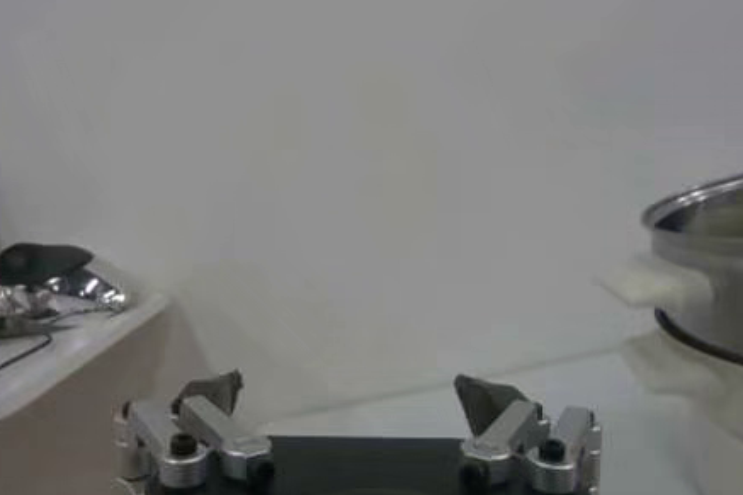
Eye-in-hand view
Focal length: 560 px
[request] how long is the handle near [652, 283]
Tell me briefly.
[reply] 64 millimeters end to end.
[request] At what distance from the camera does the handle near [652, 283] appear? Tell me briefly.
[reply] Roughly 338 millimeters.
